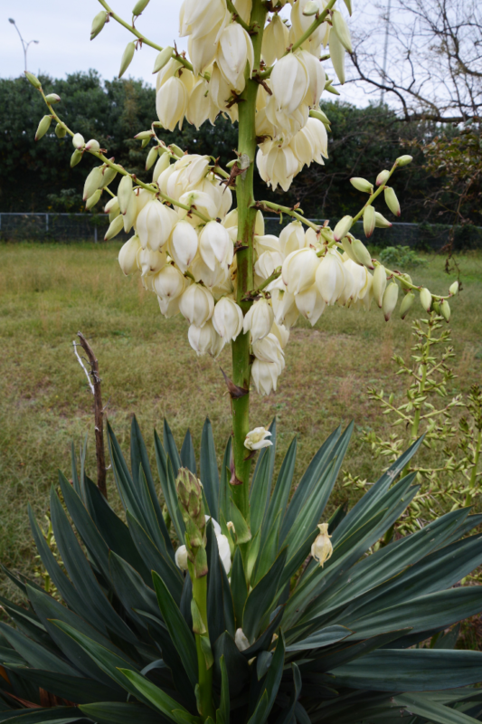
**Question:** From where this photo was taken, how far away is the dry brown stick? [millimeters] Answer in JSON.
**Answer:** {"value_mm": 1173}

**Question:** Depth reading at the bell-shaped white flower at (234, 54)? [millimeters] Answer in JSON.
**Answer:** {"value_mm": 724}

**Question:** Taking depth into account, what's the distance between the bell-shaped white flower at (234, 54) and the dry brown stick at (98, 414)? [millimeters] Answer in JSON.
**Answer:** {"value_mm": 679}

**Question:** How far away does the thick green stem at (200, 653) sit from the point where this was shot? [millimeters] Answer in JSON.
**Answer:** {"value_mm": 760}

